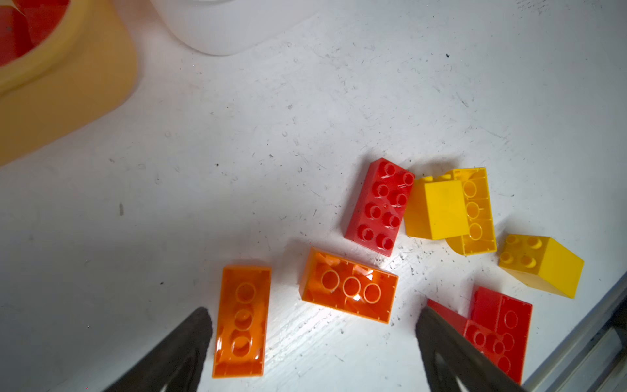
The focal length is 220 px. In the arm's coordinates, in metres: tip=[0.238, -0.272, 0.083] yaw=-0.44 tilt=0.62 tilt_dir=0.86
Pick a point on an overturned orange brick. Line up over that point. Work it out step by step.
Overturned orange brick: at (350, 285)
Spot straight below the gripper: (292, 276)
Gap right in the picture: about 0.039 m
Gap up in the picture: about -0.004 m
Picture right, in the arm's axes = (cos(yaw), sin(yaw)) = (cos(-0.44), sin(-0.44)) = (0.905, -0.426)
Picture up, in the arm's axes = (-sin(yaw), cos(yaw)) = (0.426, 0.905)
Move = gap right * picture right + gap up * picture up = 0.039 * (0.905, -0.426) + (-0.004) * (0.426, 0.905) = (0.034, -0.020) m
New position = tip + move = (0.238, -0.272) + (0.034, -0.020) = (0.272, -0.292) m
Length of the move = sqrt(0.034^2 + (-0.020)^2) = 0.039 m
Lined up before the move (within 0.02 m)? 0.039 >= 0.02, so no
